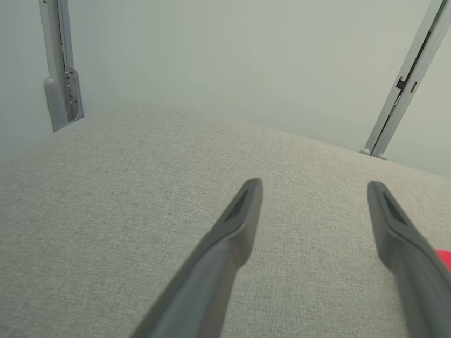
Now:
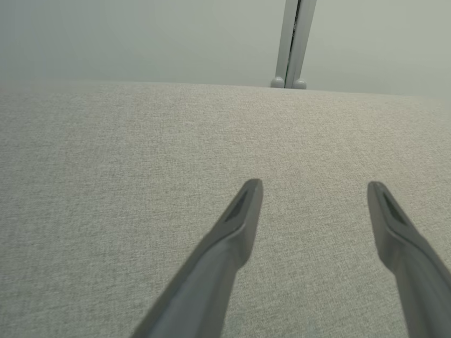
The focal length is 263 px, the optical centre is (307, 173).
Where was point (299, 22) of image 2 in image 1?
[394, 112]
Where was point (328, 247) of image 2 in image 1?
hidden
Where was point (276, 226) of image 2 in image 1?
[362, 230]
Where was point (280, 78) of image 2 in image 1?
[368, 150]
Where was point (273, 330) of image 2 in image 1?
[354, 277]
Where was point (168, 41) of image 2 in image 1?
[296, 108]
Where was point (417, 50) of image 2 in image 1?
out of view
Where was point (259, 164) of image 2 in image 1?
[356, 196]
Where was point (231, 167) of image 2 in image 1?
[340, 192]
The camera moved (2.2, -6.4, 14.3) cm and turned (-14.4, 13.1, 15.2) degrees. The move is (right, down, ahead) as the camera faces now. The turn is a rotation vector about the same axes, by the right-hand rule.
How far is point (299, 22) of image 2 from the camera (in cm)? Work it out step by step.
Match in image 1: (394, 112)
Lens distortion: small
With the camera's turn undone = (394, 112) rotated by (14.4, -13.1, -15.2) degrees = (308, 26)
Disparity in x = 308 - 299 = 9 px, too small to triangulate
Depth ≈ 66.9 cm
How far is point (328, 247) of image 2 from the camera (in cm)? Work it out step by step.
Match in image 1: hidden, so can't triangulate
Depth ≈ 20.0 cm
